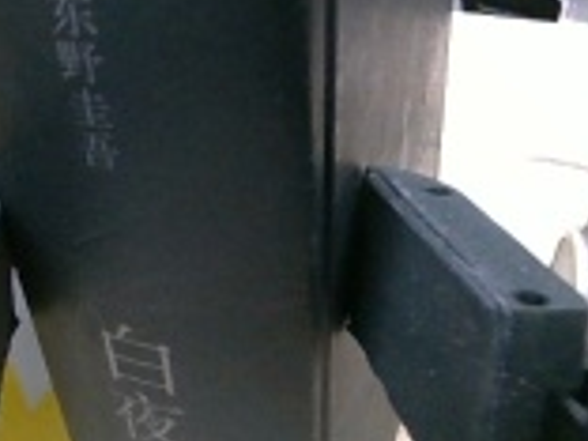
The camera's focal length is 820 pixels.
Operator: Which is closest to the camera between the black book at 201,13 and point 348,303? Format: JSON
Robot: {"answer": "black book at 201,13"}
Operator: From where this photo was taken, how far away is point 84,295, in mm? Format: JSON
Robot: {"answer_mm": 87}
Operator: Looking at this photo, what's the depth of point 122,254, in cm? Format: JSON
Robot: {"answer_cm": 8.3}
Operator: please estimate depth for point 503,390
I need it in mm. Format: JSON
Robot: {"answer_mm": 77}
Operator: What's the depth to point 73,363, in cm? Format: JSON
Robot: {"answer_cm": 9.5}
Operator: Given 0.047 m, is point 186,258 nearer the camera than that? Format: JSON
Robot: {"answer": false}
